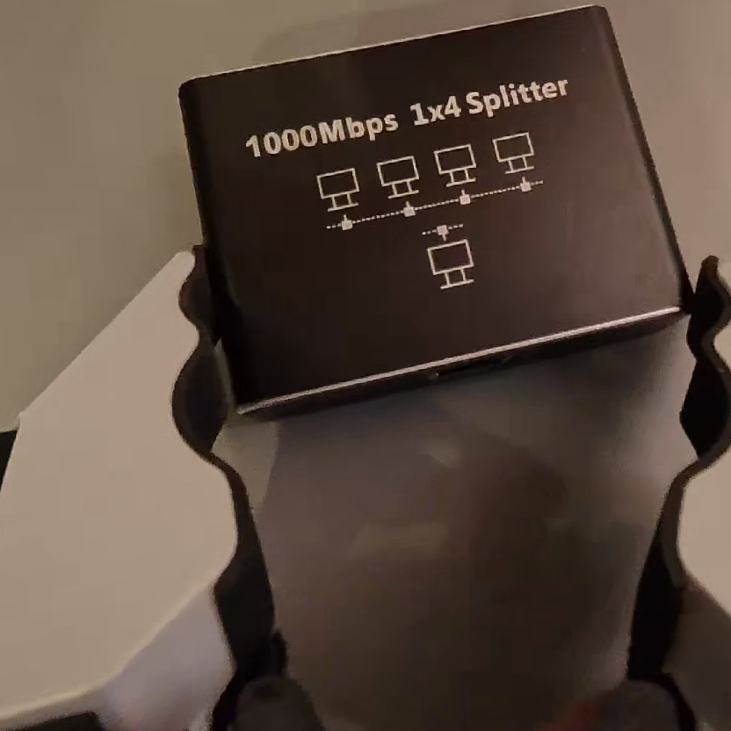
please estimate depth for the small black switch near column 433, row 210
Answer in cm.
approximately 12.4cm
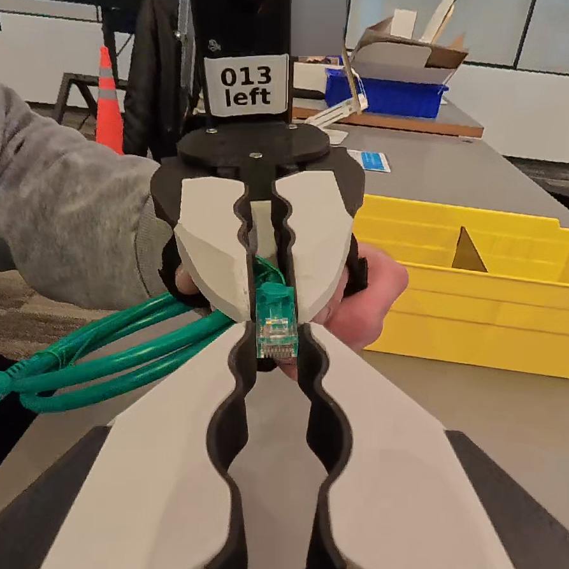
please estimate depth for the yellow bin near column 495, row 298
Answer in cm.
approximately 47.1cm
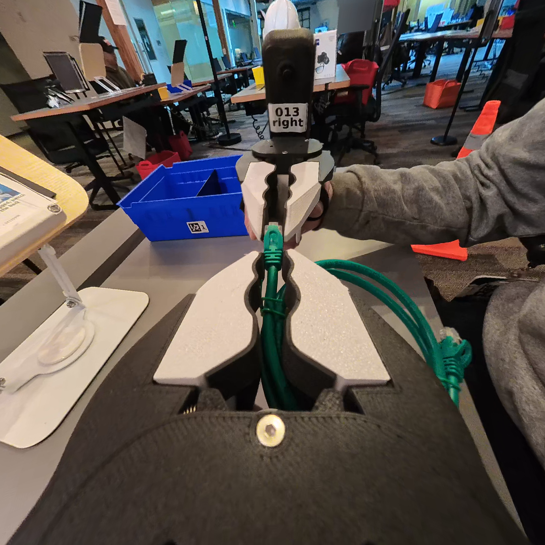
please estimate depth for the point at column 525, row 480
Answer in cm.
approximately 19.5cm
